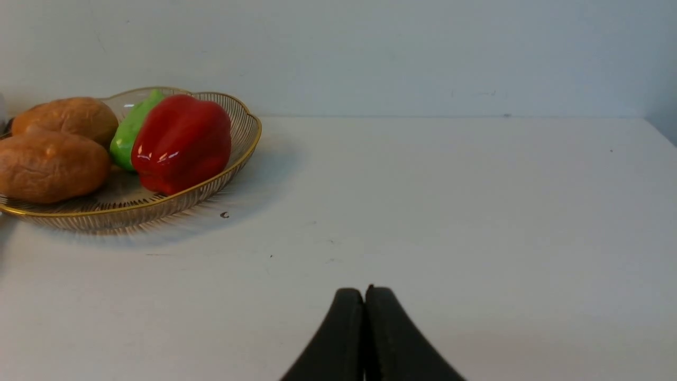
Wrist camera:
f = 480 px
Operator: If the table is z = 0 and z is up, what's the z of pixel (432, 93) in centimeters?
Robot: 3.0 cm
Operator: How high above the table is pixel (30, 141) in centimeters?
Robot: 6.1 cm
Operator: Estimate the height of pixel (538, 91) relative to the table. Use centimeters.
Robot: 3.2 cm
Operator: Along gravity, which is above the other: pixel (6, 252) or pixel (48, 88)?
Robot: pixel (48, 88)
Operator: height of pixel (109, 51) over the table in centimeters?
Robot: 8.1 cm
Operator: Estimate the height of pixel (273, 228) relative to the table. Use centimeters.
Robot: 0.0 cm
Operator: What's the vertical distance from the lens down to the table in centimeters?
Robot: 23.4 cm
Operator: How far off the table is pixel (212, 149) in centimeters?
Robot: 4.3 cm
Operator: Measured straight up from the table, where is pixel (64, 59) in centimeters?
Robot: 7.2 cm
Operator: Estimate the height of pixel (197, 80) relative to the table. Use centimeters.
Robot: 4.6 cm
